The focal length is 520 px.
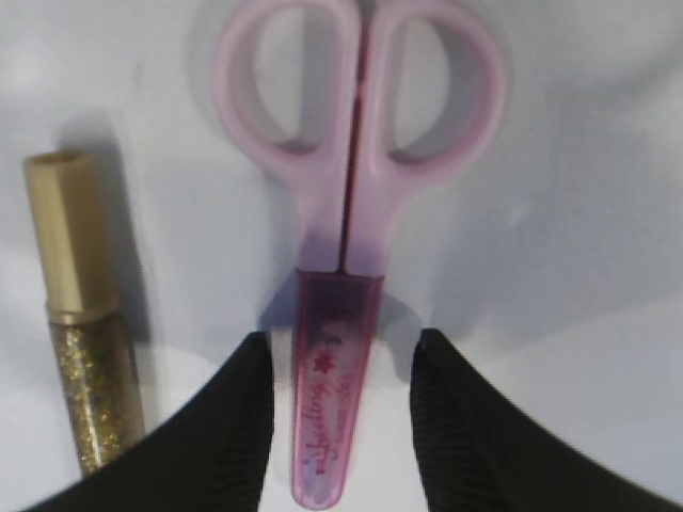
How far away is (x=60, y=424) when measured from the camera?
13.1 centimetres

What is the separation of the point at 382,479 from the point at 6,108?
0.397 ft

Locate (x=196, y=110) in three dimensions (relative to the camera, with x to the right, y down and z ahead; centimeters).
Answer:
(-2.8, -2.4, 10.0)

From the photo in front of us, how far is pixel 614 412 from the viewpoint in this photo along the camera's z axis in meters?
0.13

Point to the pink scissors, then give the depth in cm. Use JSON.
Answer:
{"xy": [347, 213], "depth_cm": 10.9}

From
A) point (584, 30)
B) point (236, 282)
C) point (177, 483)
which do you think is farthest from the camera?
point (236, 282)

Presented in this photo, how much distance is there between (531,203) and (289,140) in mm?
51

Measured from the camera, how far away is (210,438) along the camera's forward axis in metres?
0.08

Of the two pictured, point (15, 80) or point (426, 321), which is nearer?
point (15, 80)

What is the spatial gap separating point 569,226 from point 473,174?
24 mm

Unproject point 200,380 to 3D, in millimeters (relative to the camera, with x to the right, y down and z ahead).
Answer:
(-34, 34, 125)

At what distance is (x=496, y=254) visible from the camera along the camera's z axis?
0.11 m

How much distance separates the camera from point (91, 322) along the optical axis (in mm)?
106

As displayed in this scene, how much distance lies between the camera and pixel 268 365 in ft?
0.36

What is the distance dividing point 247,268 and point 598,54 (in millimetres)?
80

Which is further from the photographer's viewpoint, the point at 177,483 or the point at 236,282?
the point at 236,282

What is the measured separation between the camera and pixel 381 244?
0.11 m

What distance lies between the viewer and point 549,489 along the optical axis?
0.206 ft
